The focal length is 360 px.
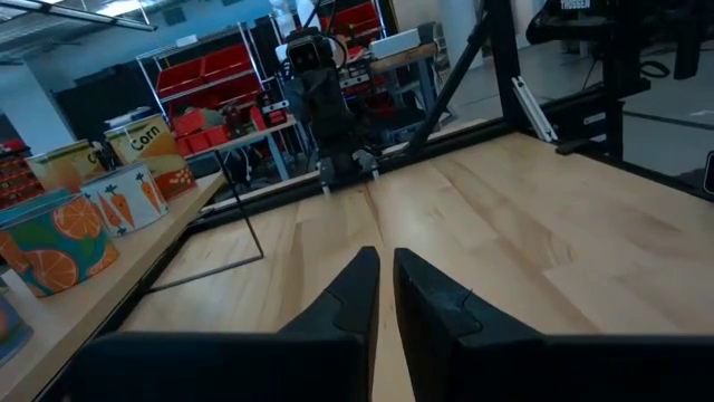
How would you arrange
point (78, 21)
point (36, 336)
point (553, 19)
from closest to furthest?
point (36, 336), point (553, 19), point (78, 21)

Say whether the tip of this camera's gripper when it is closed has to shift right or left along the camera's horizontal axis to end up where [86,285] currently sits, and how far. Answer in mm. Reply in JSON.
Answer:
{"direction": "left", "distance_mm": 213}

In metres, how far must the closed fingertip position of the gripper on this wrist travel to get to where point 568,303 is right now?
0.270

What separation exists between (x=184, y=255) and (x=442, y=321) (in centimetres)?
71.6

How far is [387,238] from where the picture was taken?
1.659 ft

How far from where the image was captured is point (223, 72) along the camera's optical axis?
13.762ft

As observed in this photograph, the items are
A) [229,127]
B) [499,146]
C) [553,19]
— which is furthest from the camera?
[229,127]

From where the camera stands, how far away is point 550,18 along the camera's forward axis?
0.821 m

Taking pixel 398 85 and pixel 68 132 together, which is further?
pixel 68 132

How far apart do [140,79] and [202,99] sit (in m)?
0.918

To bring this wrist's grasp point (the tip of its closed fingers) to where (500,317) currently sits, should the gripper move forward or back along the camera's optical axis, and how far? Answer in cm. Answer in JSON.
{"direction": "back", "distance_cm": 4.5}

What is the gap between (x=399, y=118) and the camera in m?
2.791

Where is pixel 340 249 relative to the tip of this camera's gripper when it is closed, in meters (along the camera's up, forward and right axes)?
(-0.046, 0.409, -0.037)

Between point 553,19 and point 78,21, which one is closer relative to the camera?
point 553,19

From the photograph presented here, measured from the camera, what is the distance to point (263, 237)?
0.648 m

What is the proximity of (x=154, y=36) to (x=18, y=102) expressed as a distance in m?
1.798

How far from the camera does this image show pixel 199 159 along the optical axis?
3137 millimetres

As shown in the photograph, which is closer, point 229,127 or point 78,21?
point 229,127

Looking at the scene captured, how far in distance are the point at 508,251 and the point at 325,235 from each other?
0.285 metres

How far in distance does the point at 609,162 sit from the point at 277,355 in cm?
60.4

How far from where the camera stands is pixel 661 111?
284.5 centimetres

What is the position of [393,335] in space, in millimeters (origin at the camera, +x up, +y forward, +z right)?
(-121, 333, 31)

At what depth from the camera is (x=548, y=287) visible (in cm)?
33.1

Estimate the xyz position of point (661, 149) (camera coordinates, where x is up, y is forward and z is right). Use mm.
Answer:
(357, 2312, 1953)

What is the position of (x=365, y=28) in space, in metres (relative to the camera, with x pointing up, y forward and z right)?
(1.919, 3.930, 0.066)

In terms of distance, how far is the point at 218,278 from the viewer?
1.813 ft

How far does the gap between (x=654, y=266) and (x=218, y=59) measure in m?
4.710
